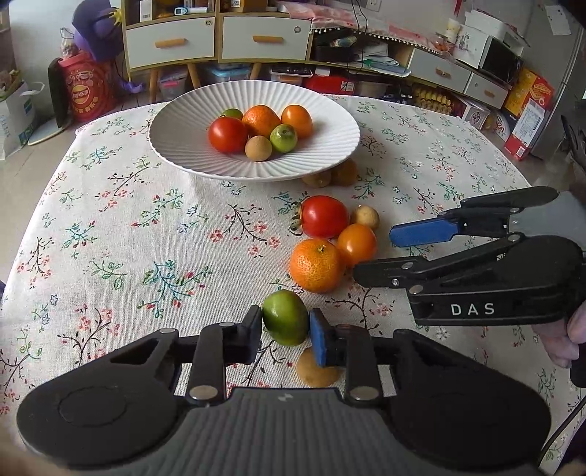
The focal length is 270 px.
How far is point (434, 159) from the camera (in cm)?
32.4
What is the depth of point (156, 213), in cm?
21.2
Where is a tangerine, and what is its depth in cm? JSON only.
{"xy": [317, 266], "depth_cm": 16.8}
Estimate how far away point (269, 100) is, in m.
0.300
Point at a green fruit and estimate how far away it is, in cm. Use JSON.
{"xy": [286, 318], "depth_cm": 14.3}
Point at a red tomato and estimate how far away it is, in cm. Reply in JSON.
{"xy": [324, 216], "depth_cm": 19.2}
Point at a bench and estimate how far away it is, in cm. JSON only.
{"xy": [110, 227], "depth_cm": 19.9}
